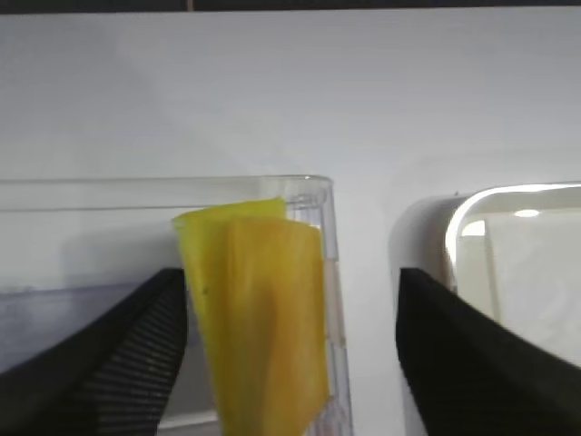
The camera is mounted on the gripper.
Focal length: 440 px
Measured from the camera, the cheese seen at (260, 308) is 15.3 centimetres away.
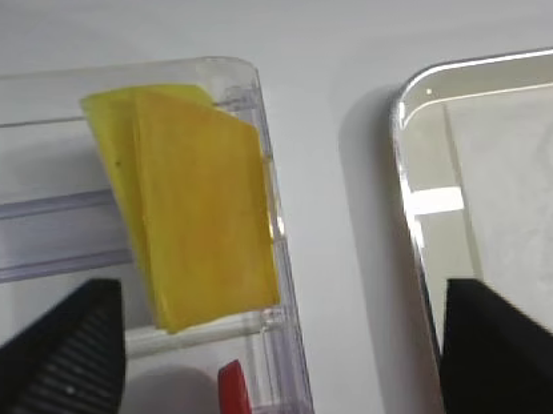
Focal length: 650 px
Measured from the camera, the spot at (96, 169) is 30.6 centimetres away.
